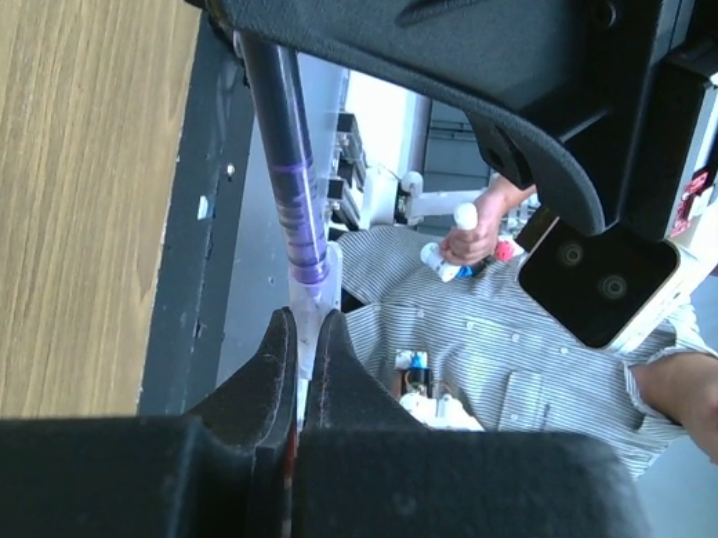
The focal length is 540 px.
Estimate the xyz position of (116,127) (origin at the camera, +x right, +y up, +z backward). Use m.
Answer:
(-0.121, 0.070, -0.261)

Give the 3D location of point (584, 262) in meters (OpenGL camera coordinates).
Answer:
(0.075, 0.002, -0.184)

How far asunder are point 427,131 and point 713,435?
1808 millimetres

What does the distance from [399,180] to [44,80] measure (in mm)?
975

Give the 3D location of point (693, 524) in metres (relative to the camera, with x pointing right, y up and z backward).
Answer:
(1.413, -1.081, -2.347)

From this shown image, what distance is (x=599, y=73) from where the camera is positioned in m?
0.121

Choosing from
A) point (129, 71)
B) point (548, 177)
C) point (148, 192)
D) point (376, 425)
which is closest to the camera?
point (376, 425)

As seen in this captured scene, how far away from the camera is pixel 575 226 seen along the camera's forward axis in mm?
154

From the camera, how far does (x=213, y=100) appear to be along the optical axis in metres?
0.374

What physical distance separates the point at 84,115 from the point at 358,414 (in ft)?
0.714

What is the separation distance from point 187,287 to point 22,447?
0.353 meters

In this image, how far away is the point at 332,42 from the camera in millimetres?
89

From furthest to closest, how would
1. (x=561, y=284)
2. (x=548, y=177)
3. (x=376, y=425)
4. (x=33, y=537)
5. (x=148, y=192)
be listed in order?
(x=148, y=192) → (x=561, y=284) → (x=548, y=177) → (x=376, y=425) → (x=33, y=537)

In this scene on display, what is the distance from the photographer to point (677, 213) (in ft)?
0.451

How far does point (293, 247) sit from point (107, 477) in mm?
94

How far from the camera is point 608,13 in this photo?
0.356 feet

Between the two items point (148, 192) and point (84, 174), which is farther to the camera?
point (148, 192)

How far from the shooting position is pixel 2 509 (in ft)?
0.100

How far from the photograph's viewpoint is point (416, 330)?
106.8 cm

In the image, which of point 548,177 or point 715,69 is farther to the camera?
point 548,177

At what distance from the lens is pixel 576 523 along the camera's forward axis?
3.1 cm

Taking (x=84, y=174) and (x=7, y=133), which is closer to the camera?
(x=7, y=133)

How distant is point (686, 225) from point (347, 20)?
0.109m
